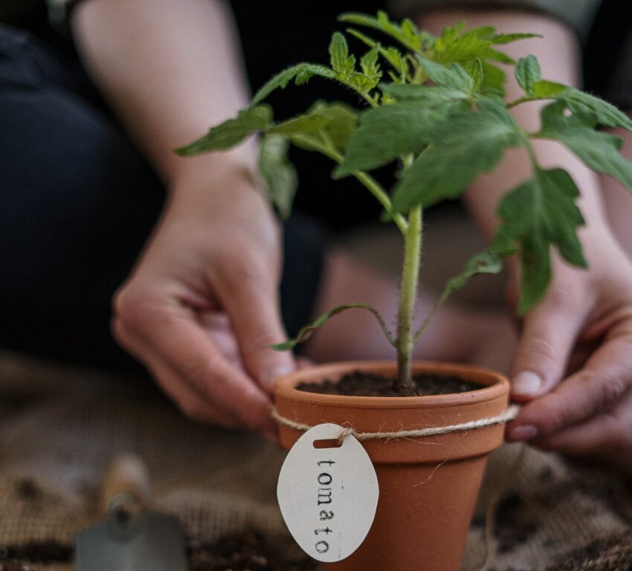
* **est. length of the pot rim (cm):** 10
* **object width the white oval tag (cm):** 4
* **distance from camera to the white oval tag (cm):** 40
